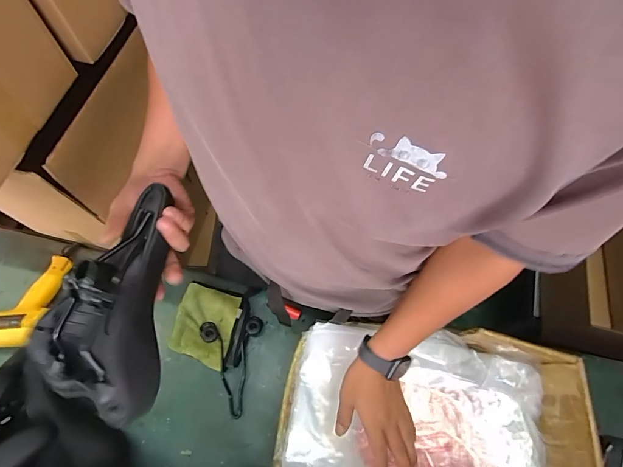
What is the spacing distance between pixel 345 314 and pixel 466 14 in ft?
1.47

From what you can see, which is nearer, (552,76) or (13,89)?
(552,76)

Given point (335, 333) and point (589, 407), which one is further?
point (335, 333)

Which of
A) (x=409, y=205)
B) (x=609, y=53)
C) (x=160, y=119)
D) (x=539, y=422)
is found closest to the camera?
(x=609, y=53)

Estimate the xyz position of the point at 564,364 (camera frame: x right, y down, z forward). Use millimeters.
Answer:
(371, 193, 535)

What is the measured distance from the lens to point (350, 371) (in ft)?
1.77

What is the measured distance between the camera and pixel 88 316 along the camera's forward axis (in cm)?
40.2

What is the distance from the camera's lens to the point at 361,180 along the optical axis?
0.779ft

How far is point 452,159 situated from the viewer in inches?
8.08

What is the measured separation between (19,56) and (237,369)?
625 millimetres

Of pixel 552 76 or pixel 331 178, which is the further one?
pixel 331 178

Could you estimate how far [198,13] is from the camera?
20.9 centimetres

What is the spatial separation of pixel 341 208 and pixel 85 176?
0.51 meters

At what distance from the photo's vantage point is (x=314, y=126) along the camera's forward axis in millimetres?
218

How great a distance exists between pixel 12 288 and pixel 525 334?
4.643 ft

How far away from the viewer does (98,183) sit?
603 millimetres

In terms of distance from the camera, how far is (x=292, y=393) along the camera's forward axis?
0.63m

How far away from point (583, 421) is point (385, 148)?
533 mm

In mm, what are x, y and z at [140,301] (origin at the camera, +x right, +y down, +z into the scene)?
(-192, 76, 391)

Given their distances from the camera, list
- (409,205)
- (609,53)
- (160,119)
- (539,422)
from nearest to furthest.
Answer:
(609,53) < (409,205) < (160,119) < (539,422)

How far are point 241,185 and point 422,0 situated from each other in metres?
0.21

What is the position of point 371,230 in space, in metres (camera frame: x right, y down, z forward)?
(0.046, -0.003, 0.280)

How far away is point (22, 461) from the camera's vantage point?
1.856ft
